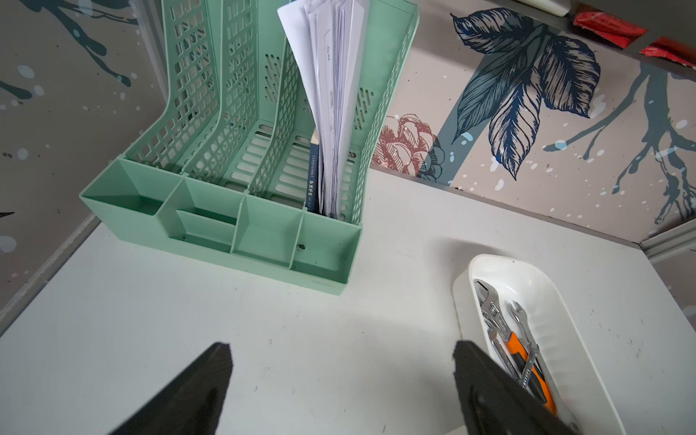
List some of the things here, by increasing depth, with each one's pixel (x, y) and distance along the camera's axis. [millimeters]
1. white paper stack: [326, 38], 205 mm
2. dark blue book: [311, 202], 333 mm
3. metal wrench: [564, 414], 336 mm
4. white plastic tray: [576, 378], 342 mm
5. metal wrench: [534, 349], 383 mm
6. orange handled tool: [487, 295], 423 mm
7. green desk organizer: [220, 178], 428 mm

